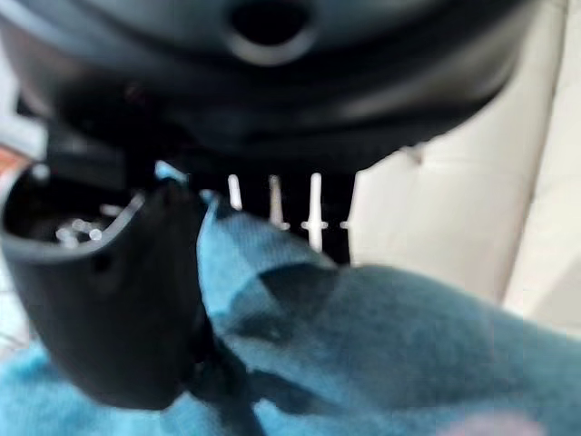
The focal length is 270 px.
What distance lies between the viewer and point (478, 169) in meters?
0.442

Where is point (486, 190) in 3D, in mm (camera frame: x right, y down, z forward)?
(309, -58, 430)

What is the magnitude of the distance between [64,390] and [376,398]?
3.96 inches

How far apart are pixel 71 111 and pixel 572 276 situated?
1.698ft

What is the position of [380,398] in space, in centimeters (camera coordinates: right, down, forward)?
(2.7, 5.0, 8.0)

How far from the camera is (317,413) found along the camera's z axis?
0.252 ft

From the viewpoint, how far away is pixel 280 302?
0.301 ft

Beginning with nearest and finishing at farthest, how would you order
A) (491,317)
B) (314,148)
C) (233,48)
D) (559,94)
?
(233,48)
(314,148)
(491,317)
(559,94)

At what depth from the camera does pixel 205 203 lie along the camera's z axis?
8.8 centimetres

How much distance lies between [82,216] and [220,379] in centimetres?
5.8

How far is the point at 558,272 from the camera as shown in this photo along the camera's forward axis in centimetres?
36.8

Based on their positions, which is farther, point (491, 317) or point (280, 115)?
point (491, 317)

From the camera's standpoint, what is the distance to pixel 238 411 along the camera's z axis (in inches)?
3.05

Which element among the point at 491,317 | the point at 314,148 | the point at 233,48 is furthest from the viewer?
the point at 491,317

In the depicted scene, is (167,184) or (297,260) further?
(297,260)

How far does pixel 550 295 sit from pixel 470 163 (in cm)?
21.9

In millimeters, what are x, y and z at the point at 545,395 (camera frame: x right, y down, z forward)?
(69, 45, 72)

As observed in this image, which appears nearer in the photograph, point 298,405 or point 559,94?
point 298,405

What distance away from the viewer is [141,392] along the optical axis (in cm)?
7.2

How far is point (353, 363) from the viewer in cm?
8.2

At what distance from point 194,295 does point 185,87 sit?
5.3cm

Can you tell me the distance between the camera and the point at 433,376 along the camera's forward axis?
8.3cm

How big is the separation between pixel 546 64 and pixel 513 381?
63.5 centimetres
